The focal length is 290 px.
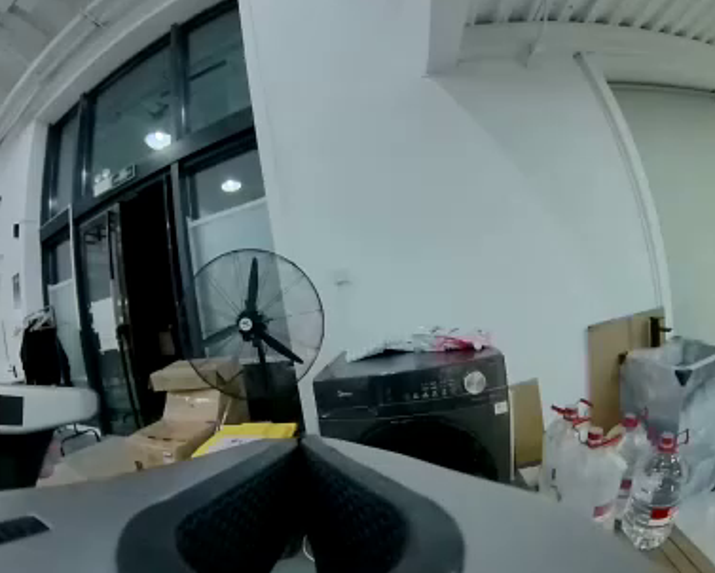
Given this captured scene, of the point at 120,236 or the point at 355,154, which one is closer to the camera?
the point at 355,154

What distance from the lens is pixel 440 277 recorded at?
1555 mm

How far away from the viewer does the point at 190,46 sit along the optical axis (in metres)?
2.224

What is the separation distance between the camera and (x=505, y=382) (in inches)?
30.63

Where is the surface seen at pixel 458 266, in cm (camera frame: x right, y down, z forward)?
(54.1, -10.8, 154.4)

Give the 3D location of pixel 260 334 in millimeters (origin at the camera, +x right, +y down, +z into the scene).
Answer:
(-485, 247, 1379)

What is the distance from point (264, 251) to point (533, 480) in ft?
6.064

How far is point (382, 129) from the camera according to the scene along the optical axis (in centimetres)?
161.0

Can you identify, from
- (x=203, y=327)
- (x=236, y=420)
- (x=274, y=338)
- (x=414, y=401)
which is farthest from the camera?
(x=203, y=327)

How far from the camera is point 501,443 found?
2.509 feet

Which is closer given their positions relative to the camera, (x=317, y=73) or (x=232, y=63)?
(x=317, y=73)

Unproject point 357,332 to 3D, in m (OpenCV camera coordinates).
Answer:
(0.003, 0.261, 1.607)

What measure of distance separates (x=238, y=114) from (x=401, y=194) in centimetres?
149.8

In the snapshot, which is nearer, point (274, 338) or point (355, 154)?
point (274, 338)

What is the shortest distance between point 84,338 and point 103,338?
11.03 inches

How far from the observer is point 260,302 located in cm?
141.7

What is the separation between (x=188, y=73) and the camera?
219.1 cm

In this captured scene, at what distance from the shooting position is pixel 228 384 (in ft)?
4.902

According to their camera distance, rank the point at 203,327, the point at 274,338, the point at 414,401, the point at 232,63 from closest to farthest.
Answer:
1. the point at 414,401
2. the point at 274,338
3. the point at 203,327
4. the point at 232,63

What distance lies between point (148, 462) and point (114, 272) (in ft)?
6.411

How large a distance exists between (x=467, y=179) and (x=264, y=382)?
157.8 centimetres

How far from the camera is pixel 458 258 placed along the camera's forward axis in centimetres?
154.5

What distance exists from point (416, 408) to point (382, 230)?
1039 mm
